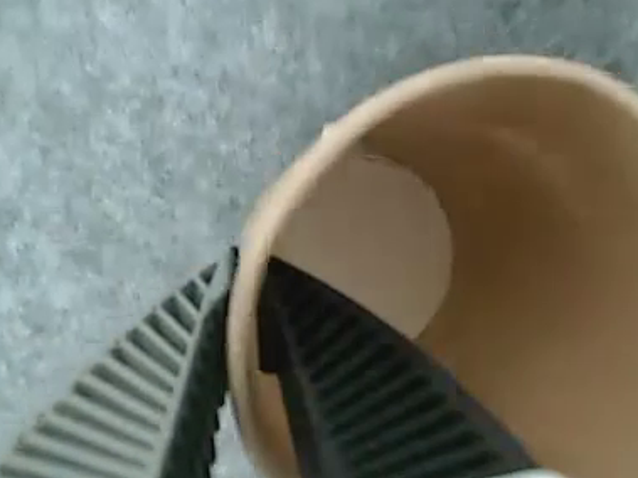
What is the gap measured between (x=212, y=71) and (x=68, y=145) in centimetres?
4.0

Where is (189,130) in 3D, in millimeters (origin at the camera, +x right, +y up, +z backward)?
(-32, 27, -186)

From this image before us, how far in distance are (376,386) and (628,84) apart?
133 mm

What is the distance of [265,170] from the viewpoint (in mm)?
189

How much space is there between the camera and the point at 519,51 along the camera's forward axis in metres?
0.190

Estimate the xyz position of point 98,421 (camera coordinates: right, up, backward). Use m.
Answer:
(-0.026, -0.021, -0.091)

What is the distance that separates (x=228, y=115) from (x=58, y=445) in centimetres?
11.3

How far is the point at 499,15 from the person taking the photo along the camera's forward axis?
189mm

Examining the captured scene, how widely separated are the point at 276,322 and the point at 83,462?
36 millimetres

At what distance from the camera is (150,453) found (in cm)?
8.7

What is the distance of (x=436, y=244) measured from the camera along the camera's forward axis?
0.194 meters

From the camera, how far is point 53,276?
0.189 m

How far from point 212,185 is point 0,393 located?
7.3 centimetres

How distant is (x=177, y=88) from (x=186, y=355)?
9.9 centimetres

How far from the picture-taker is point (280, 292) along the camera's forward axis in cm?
12.0

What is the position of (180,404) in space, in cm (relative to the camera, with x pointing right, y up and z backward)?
(-1.7, -2.0, -9.5)

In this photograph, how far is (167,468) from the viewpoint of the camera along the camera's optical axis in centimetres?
8.6

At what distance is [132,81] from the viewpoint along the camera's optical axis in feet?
0.604
